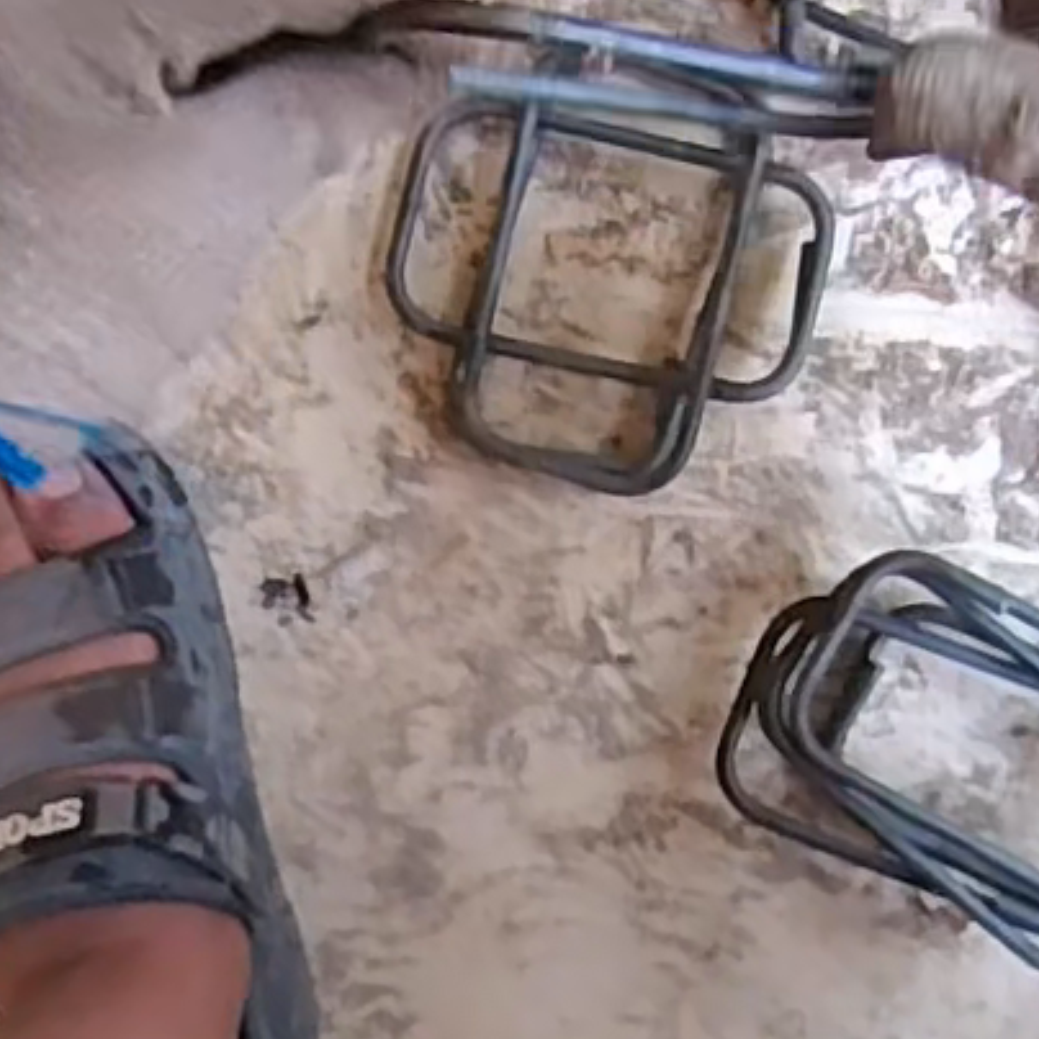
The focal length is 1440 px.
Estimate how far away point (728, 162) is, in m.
0.481
